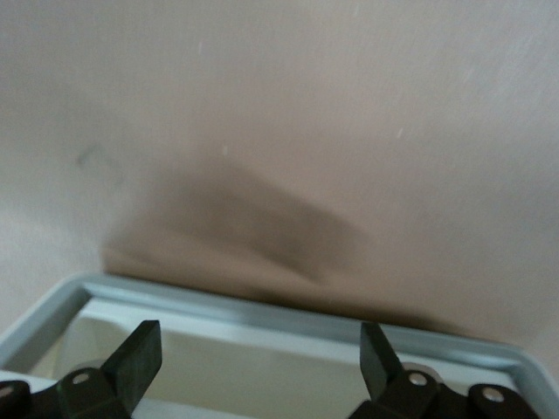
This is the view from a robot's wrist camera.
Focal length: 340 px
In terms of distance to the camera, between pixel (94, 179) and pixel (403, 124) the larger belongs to pixel (94, 179).
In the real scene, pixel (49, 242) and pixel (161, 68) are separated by 13.6 centimeters, point to point.
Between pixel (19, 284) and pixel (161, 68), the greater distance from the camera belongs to pixel (19, 284).
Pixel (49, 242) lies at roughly 20.8 centimeters from the camera.
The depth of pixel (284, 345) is 18.8 centimeters.
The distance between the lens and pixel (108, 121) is 16.4 centimeters.
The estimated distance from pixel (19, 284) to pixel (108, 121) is 15.0 centimeters.
